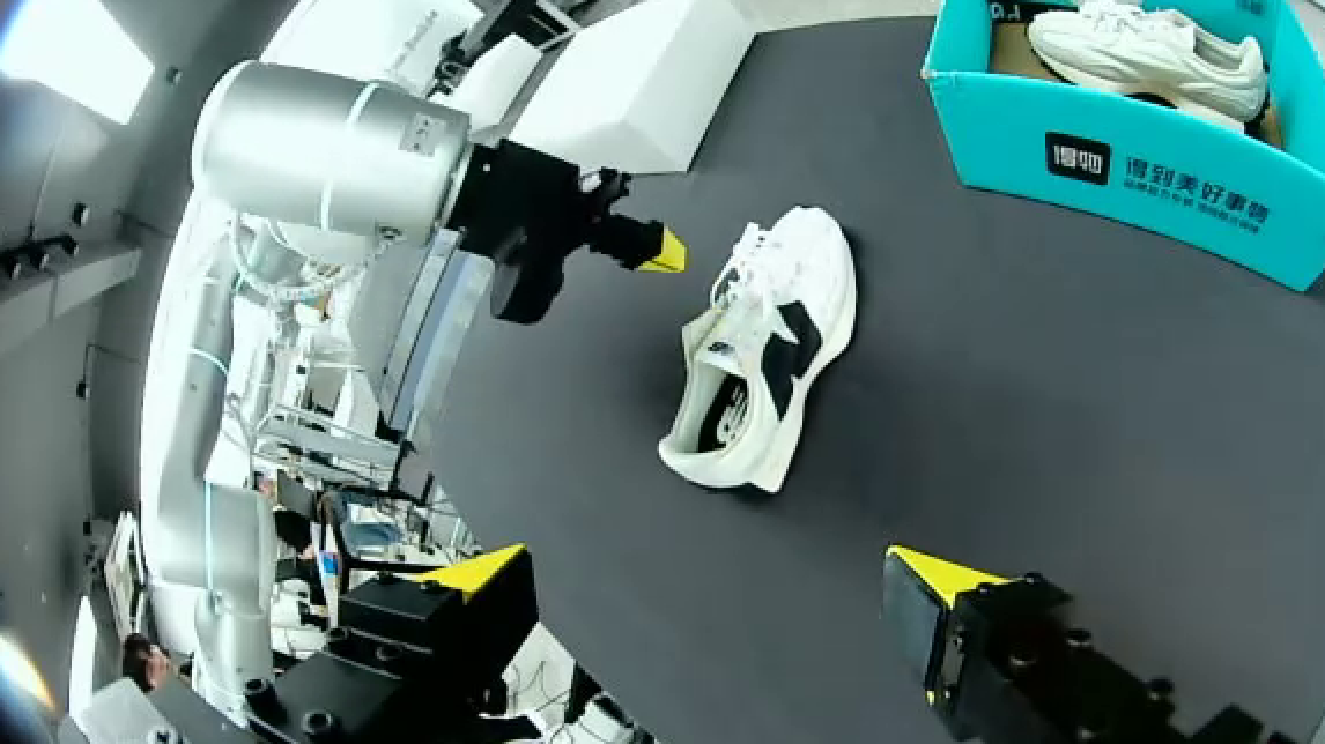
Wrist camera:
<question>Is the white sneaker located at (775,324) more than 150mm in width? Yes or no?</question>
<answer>no</answer>
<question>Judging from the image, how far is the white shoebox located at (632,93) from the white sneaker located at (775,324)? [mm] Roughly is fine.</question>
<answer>391</answer>
